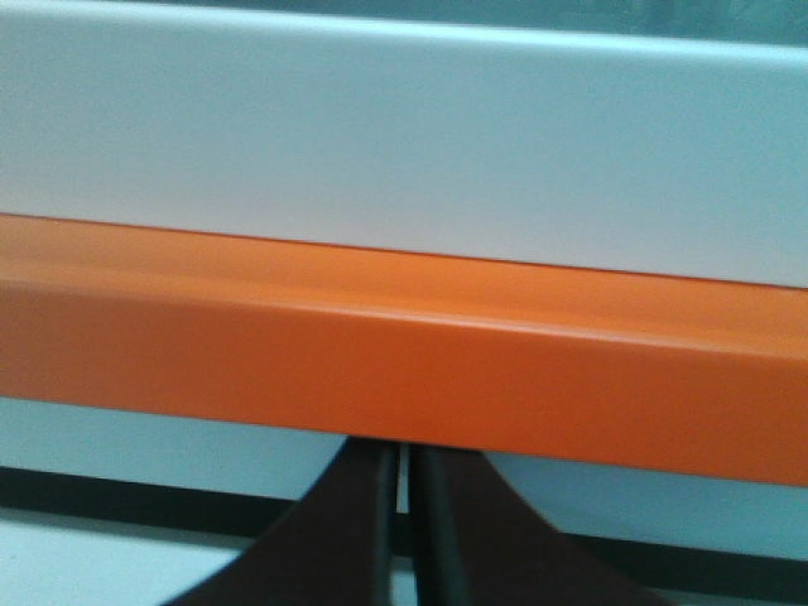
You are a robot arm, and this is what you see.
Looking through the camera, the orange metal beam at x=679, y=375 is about 8.6 cm away.
